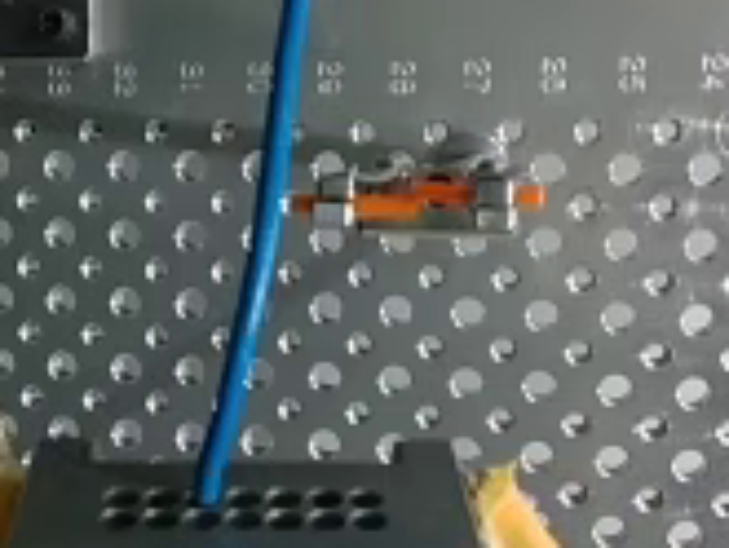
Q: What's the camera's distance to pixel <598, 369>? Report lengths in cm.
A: 37.3 cm
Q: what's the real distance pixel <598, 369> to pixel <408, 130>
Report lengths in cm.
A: 8.4 cm
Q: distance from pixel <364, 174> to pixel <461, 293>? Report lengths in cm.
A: 4.3 cm
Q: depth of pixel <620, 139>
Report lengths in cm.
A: 36.5 cm
